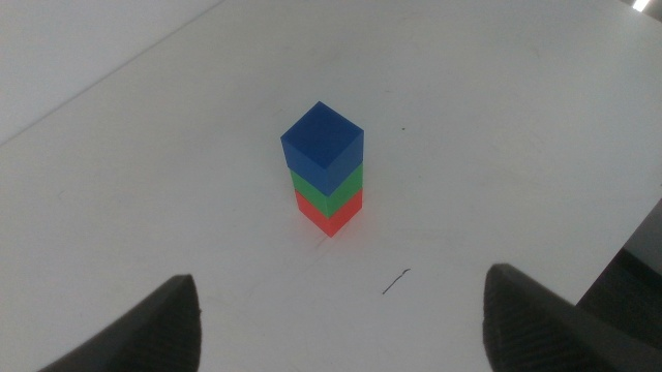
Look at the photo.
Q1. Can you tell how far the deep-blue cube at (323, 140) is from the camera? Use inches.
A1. around 15 inches

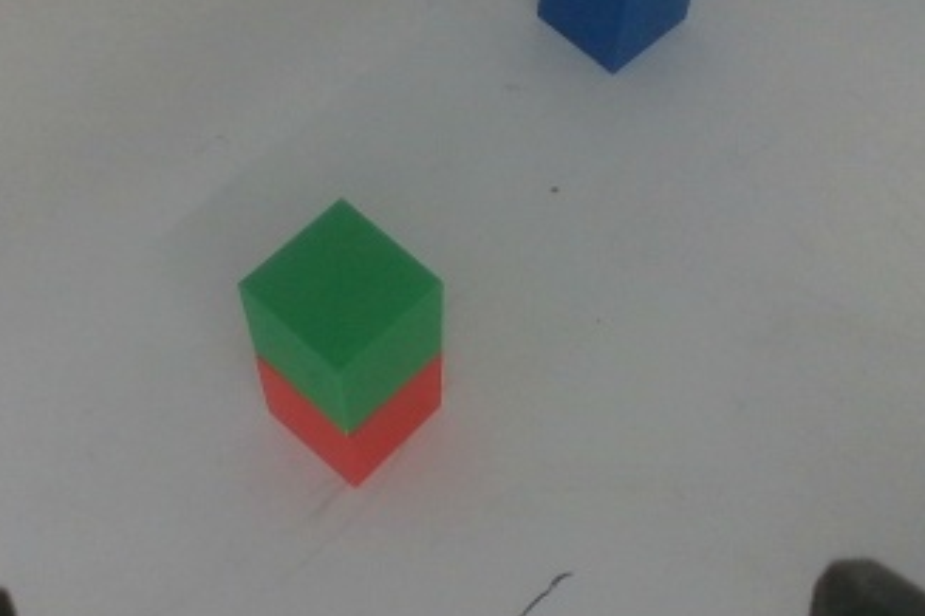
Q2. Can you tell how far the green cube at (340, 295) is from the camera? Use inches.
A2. around 17 inches

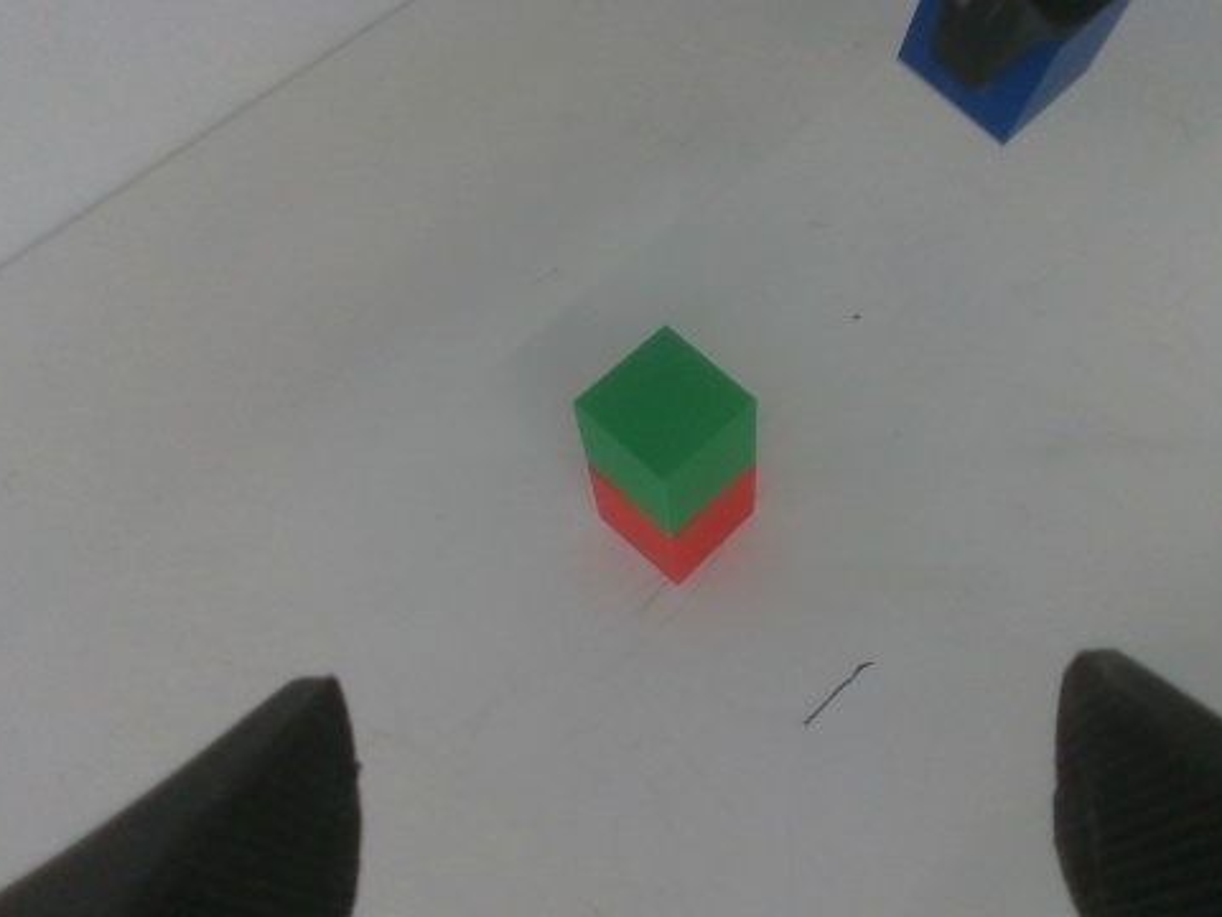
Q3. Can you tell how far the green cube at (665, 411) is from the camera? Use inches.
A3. around 17 inches

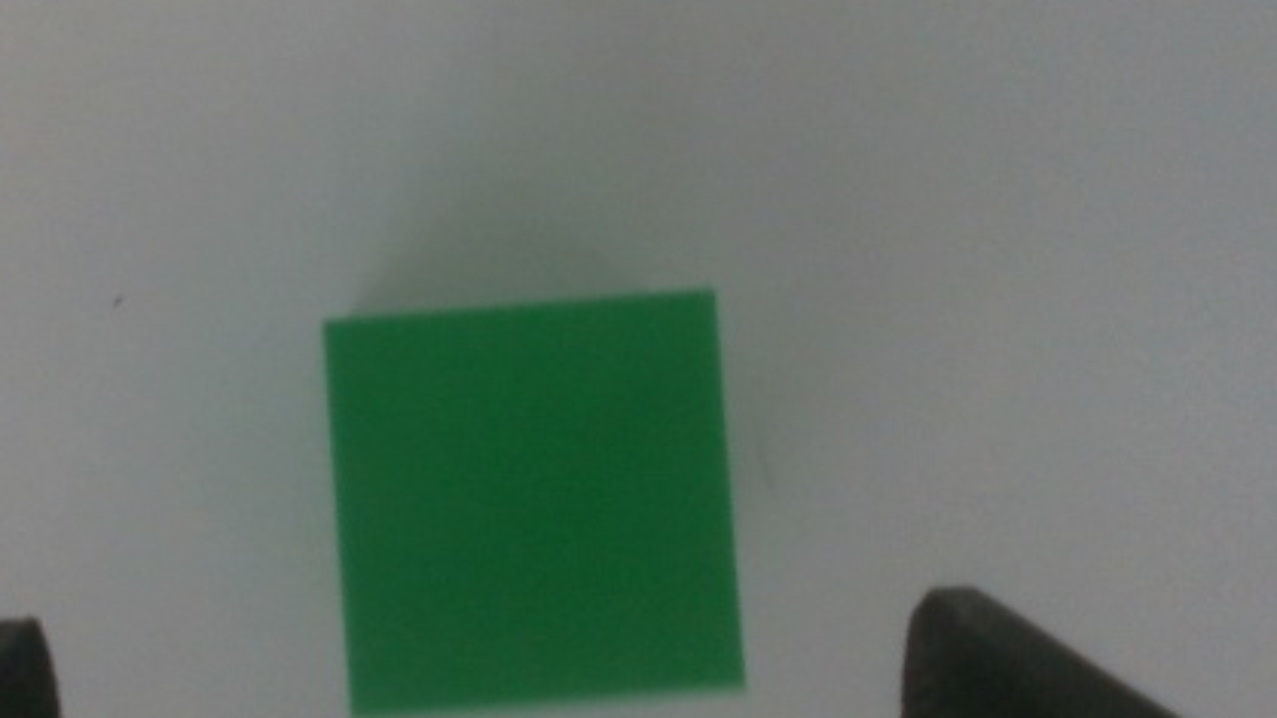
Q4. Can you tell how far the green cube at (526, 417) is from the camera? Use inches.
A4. around 7 inches

